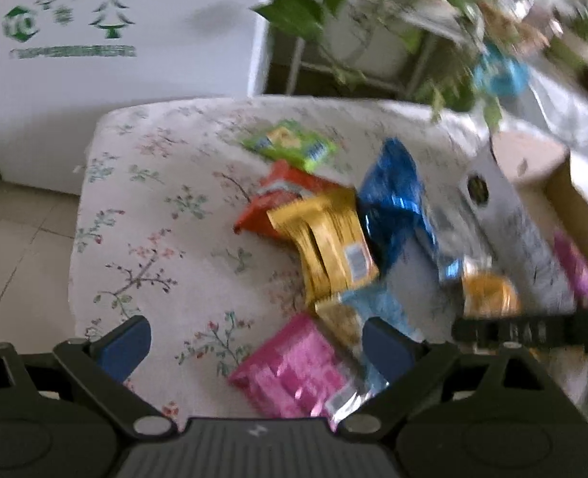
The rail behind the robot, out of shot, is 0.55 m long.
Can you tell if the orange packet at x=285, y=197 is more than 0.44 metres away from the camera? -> no
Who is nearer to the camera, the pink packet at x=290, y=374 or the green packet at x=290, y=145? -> Of the pink packet at x=290, y=374 and the green packet at x=290, y=145, nearest the camera position is the pink packet.
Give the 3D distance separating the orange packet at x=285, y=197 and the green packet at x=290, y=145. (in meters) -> The vector from the orange packet at x=285, y=197 to the green packet at x=290, y=145 has a length of 0.110 metres.
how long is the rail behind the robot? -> The rail is 0.55 m long.
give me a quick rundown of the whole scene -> A black gripper with blue pads is in front of a table with a white floral cloth. Several colourful packets are scattered on the cloth, with an open box at the right. Behind the table there are leaves and a white panel with green print.
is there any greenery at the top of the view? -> yes, green leaves
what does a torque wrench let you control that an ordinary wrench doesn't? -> It lets you control how much torque is applied when tightening a fastener.
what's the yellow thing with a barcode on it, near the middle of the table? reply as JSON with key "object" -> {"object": "packet"}
